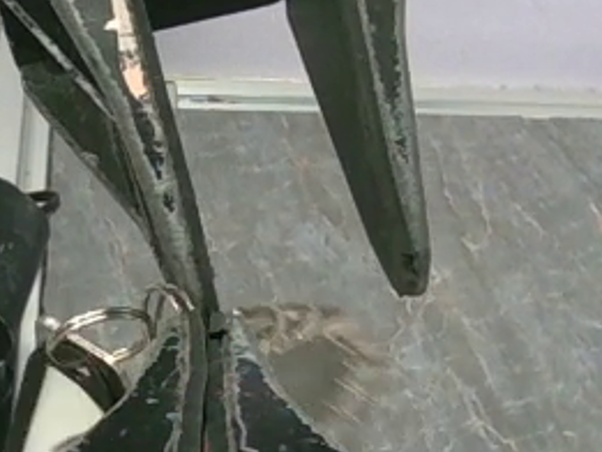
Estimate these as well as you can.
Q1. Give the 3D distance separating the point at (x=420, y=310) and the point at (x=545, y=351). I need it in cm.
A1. about 7.7 cm

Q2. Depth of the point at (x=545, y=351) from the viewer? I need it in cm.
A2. about 61.0 cm

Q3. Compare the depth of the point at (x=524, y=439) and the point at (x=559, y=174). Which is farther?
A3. the point at (x=559, y=174)

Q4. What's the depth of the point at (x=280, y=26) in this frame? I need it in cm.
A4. about 74.5 cm

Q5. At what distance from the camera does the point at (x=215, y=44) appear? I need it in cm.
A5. about 74.1 cm

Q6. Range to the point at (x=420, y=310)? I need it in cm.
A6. about 61.5 cm

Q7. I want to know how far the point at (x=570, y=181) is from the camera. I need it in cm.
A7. about 70.9 cm

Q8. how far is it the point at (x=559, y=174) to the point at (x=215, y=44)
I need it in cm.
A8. about 26.4 cm

